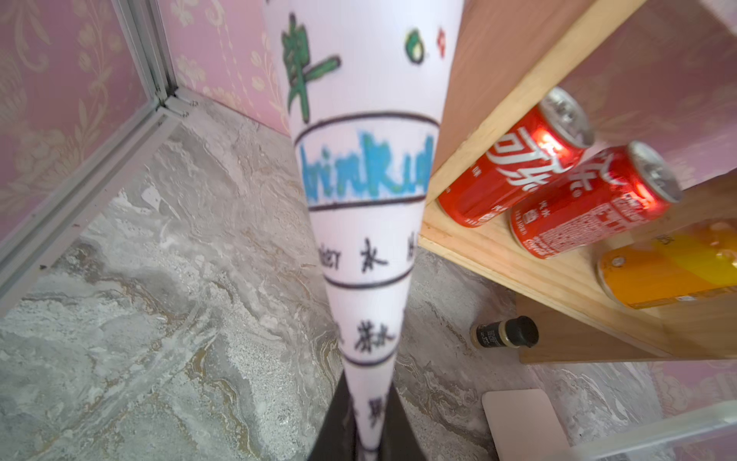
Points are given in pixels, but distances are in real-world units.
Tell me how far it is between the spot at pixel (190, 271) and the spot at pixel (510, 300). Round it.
about 23 inches
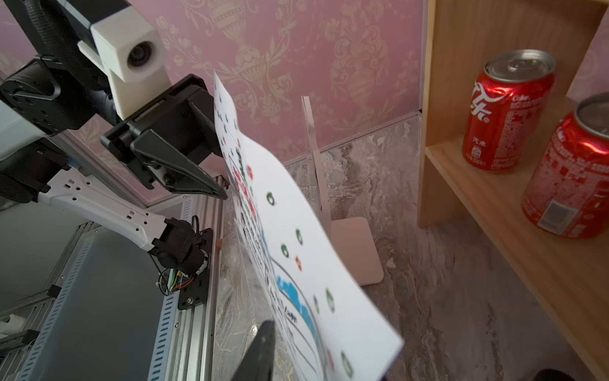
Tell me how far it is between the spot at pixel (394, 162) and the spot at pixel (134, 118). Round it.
about 23 inches
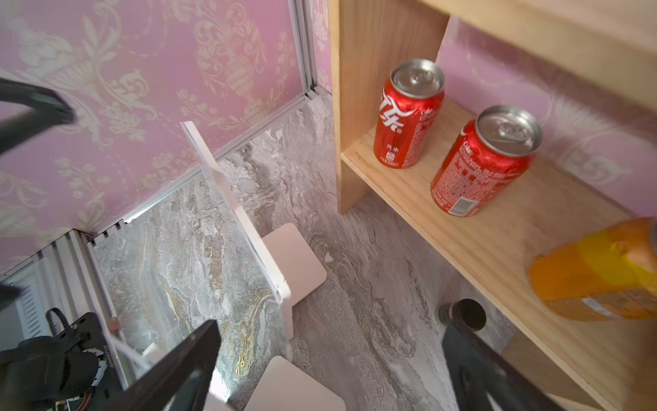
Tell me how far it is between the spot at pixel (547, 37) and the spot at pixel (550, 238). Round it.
about 10 inches
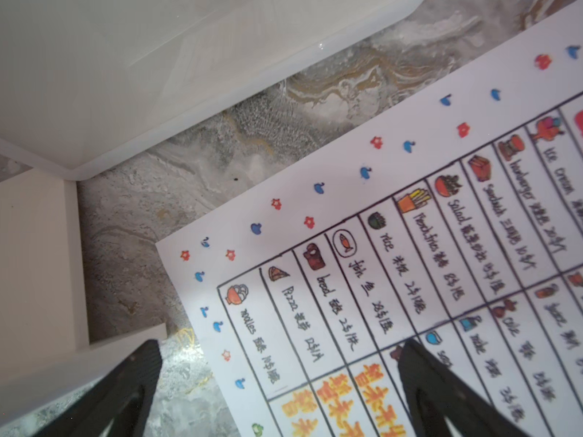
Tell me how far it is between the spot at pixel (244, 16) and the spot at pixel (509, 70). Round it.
about 5 inches
